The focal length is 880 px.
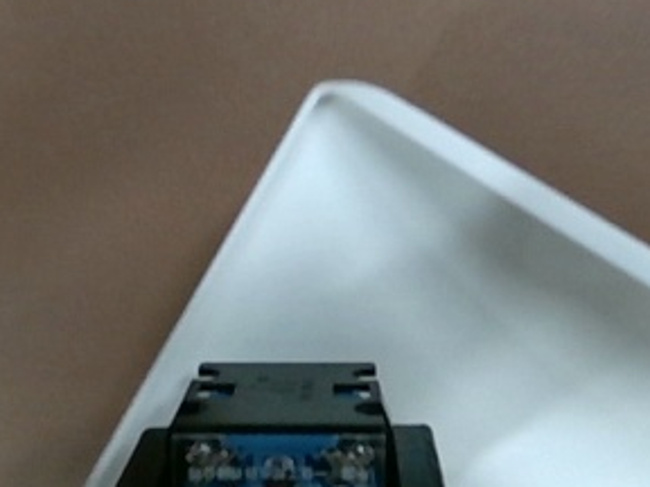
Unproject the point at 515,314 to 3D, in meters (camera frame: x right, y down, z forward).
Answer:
(0.054, 0.020, 0.249)

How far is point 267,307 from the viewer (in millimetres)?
253

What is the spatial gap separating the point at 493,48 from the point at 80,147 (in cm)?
12.0

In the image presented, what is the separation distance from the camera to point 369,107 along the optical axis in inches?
9.50

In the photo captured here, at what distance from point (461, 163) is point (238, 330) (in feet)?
0.260

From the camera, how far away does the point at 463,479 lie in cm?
25.6

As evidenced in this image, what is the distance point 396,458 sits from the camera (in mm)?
147

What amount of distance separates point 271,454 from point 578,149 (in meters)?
0.150

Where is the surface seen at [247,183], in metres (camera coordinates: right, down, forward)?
(-0.022, -0.017, 0.251)

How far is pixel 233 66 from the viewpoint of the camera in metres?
0.242

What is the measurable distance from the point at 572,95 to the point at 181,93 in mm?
111

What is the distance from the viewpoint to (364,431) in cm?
13.9

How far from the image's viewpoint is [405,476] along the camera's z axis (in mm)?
142

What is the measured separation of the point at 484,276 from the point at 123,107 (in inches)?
4.42

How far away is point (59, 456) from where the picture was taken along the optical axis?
27.2cm

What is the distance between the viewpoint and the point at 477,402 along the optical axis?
10.00 inches

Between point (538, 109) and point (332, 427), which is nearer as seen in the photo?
point (332, 427)

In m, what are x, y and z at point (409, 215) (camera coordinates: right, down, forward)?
(0.024, -0.008, 0.245)

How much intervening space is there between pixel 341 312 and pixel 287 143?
0.050m

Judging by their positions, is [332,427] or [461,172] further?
[461,172]
